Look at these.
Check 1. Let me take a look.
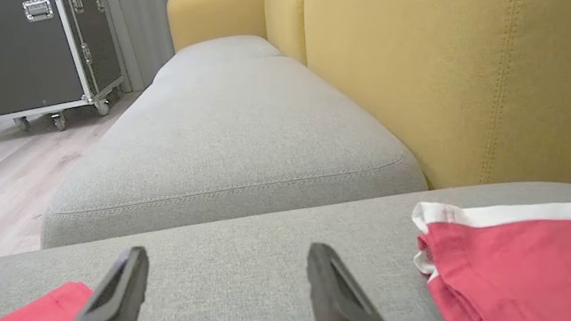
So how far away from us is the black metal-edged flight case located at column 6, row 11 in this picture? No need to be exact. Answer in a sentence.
From where the picture was taken, the black metal-edged flight case located at column 6, row 11 is about 2124 millimeters away.
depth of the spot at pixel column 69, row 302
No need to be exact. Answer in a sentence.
Looking through the camera, the spot at pixel column 69, row 302 is about 208 millimeters away.
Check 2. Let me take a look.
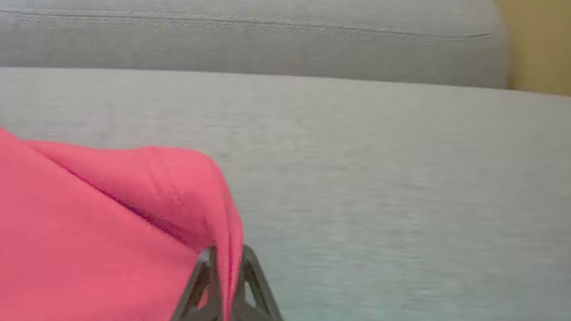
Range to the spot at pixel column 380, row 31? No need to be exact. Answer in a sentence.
From the lens, the spot at pixel column 380, row 31 is about 385 millimeters away.
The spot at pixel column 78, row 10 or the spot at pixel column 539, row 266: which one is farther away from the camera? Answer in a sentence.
Between the spot at pixel column 539, row 266 and the spot at pixel column 78, row 10, the one that lies farther from the camera is the spot at pixel column 78, row 10.
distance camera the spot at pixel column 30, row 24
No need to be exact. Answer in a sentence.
Measured from the camera, the spot at pixel column 30, row 24 is 353 millimeters away.
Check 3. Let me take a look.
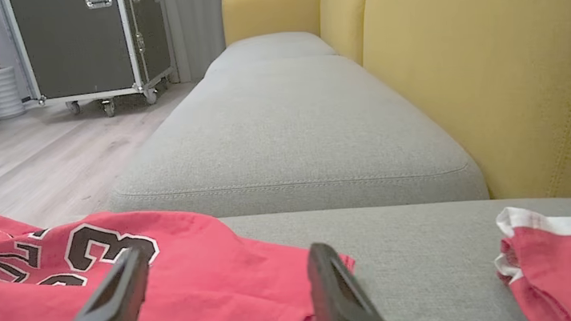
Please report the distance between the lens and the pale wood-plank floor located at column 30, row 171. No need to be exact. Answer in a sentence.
From where the picture was taken, the pale wood-plank floor located at column 30, row 171 is about 1648 millimeters away.
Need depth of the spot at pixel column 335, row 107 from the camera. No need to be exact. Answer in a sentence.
From the viewpoint of this photo, the spot at pixel column 335, row 107 is 759 millimeters away.
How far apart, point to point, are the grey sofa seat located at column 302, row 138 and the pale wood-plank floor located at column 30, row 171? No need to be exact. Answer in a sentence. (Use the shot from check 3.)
The 3D distance between the grey sofa seat located at column 302, row 138 and the pale wood-plank floor located at column 30, row 171 comes to 1558 millimeters.
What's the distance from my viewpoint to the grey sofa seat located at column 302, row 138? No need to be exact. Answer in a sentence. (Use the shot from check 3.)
Along the camera's viewing axis, the grey sofa seat located at column 302, row 138 is 624 millimeters out.
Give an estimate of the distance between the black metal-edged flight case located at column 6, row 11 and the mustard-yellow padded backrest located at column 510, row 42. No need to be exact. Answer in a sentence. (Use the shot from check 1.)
The distance separating the black metal-edged flight case located at column 6, row 11 and the mustard-yellow padded backrest located at column 510, row 42 is roughly 2541 millimeters.
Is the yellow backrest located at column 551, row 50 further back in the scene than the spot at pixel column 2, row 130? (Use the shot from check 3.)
no
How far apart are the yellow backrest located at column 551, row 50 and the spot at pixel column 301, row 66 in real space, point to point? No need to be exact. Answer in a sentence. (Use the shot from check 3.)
The estimated distance from the spot at pixel column 301, row 66 to the yellow backrest located at column 551, row 50 is 799 millimeters.
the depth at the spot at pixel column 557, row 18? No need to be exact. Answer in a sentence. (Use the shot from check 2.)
The picture puts the spot at pixel column 557, row 18 at a depth of 436 millimeters.
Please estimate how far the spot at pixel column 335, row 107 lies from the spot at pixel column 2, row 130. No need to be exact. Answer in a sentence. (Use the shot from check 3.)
The spot at pixel column 335, row 107 and the spot at pixel column 2, row 130 sit about 2622 millimeters from each other.
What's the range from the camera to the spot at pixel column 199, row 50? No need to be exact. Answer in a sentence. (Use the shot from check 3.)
Measured from the camera, the spot at pixel column 199, row 50 is 3491 millimeters away.
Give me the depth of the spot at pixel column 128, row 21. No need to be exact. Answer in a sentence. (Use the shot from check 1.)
The range from the camera to the spot at pixel column 128, row 21 is 3266 millimeters.
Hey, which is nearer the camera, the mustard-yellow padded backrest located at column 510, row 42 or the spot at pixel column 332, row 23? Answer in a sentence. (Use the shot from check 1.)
Weighing the mustard-yellow padded backrest located at column 510, row 42 against the spot at pixel column 332, row 23 for camera distance, the nearer is the mustard-yellow padded backrest located at column 510, row 42.
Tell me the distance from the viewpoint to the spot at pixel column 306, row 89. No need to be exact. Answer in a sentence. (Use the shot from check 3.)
Along the camera's viewing axis, the spot at pixel column 306, row 89 is 923 millimeters out.
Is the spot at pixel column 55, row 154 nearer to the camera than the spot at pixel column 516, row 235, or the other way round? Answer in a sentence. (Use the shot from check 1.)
Of the spot at pixel column 55, row 154 and the spot at pixel column 516, row 235, the one nearer the lens is the spot at pixel column 516, row 235.
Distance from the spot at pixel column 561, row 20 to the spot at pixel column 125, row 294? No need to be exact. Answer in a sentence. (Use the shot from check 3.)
The spot at pixel column 125, row 294 and the spot at pixel column 561, row 20 are 555 millimeters apart.
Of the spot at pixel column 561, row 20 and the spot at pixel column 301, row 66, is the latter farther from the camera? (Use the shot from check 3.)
yes
